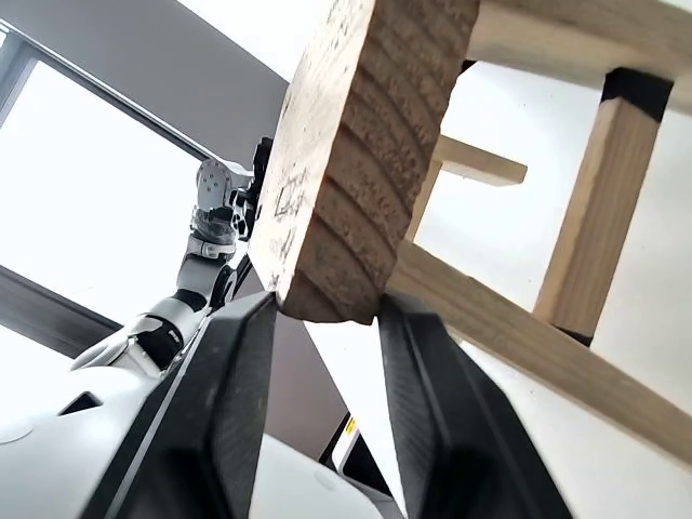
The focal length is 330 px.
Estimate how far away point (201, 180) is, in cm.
39.7
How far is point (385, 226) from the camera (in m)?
0.09
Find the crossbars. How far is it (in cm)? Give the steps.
Pixel: (509, 330)
Endpoints: (533, 377), (560, 332)
Size in the image = √((560 - 533)² + (377 - 332)²) = 52 px
Physical size ≈ 1.9 cm
Distance from the camera = focal length · physical size / size in the image = 330 · 1.9 / 52 = 12.1 cm
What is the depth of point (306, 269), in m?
0.09
